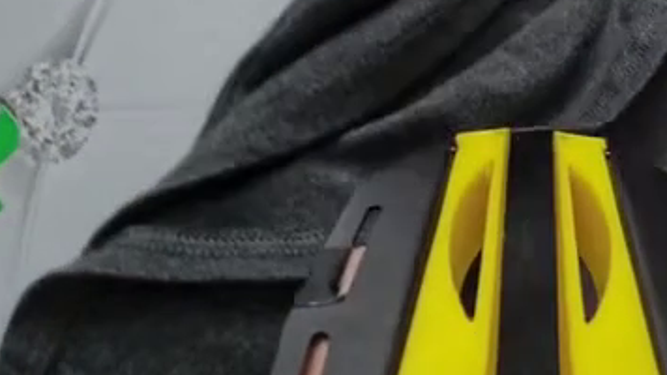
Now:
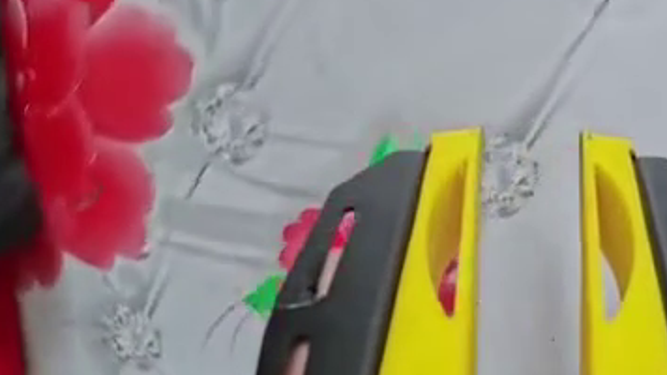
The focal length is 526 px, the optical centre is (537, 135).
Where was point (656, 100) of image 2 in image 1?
out of view
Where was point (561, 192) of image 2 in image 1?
out of view
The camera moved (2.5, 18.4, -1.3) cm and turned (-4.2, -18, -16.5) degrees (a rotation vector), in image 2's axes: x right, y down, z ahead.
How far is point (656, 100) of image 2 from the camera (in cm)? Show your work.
Match in image 1: out of view, so can't triangulate
Depth ≈ 22.8 cm
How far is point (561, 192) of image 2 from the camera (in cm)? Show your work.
Match in image 1: out of view, so can't triangulate
Depth ≈ 22.4 cm
